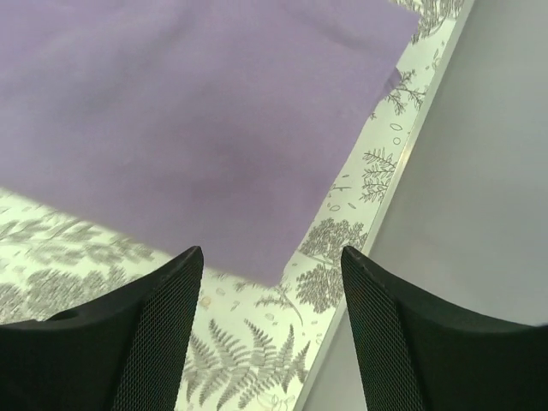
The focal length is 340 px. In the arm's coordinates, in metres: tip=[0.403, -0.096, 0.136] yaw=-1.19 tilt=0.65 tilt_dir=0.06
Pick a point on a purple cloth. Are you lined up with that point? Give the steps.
Purple cloth: pixel (177, 123)
Spot straight below the gripper: (241, 202)
Error right in the picture ≈ -0.040 m
Error up in the picture ≈ 0.055 m
Picture right, in the arm's axes = (cos(yaw), sin(yaw)) = (cos(-1.19), sin(-1.19)) = (0.372, -0.928)
Picture up, in the arm's axes = (-sin(yaw), cos(yaw)) = (0.928, 0.372)
Move = error right × picture right + error up × picture up = -0.040 × (0.372, -0.928) + 0.055 × (0.928, 0.372) = (0.036, 0.058) m
Goal = tip + move = (0.403, -0.096) + (0.036, 0.058) = (0.439, -0.038) m
Distance to move = √(0.036² + 0.058²) = 0.068 m
Lined up (within 0.02 m)? 0.068 ≥ 0.02, so no
